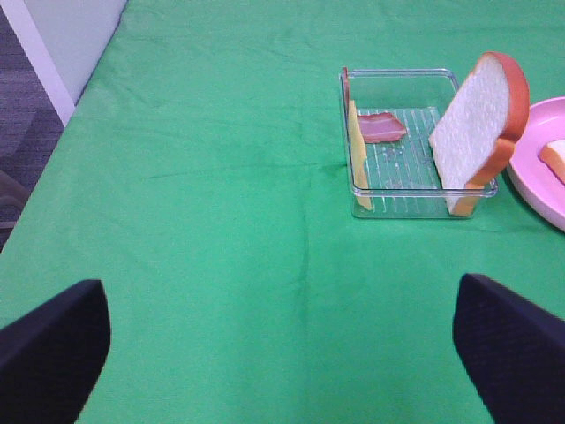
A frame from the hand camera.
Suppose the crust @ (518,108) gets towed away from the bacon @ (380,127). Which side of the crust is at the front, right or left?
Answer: right
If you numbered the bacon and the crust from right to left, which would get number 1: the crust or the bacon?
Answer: the crust
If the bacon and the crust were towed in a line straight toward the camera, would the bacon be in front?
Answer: no
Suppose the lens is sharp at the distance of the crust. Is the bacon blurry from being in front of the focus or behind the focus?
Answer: behind the focus
